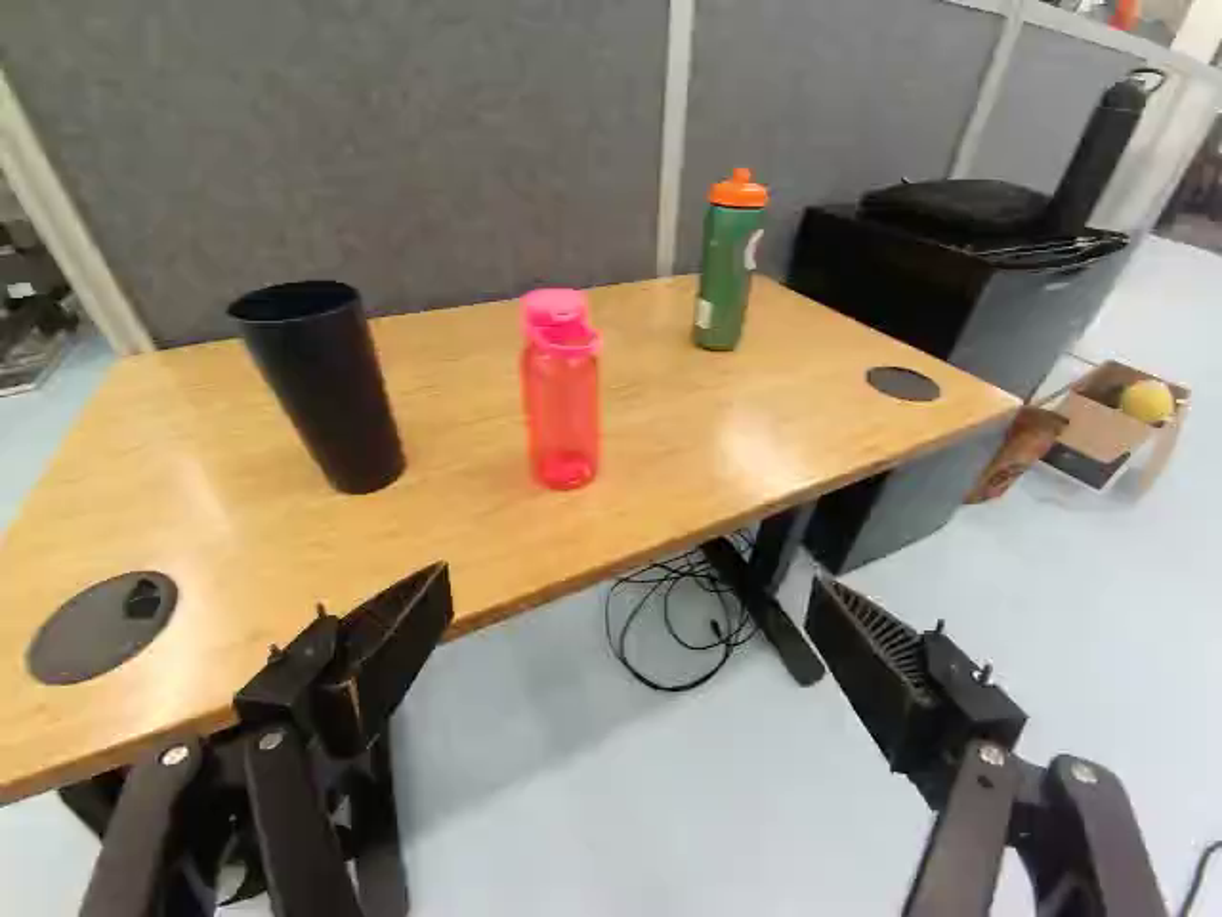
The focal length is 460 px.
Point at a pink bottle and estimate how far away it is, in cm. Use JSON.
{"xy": [562, 398], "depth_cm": 36.8}
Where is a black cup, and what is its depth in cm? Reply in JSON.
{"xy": [331, 390], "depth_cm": 34.7}
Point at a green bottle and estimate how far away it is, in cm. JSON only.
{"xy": [728, 272], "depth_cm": 60.1}
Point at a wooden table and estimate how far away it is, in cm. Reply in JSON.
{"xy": [659, 486], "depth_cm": 44.7}
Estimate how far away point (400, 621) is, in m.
0.14
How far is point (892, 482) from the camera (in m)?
1.05
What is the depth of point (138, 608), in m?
0.32
